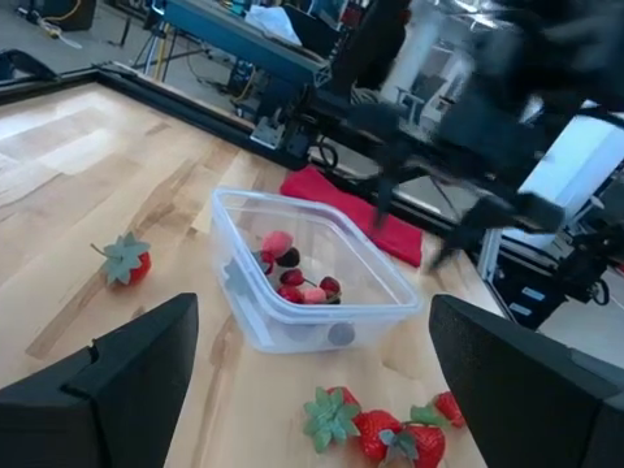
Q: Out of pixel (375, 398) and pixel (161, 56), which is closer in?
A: Pixel (375, 398)
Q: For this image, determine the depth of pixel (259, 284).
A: 31 cm
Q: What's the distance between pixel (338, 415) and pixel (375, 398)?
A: 8 cm
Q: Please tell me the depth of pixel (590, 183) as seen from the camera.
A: 376 cm
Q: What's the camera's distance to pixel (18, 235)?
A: 32 cm
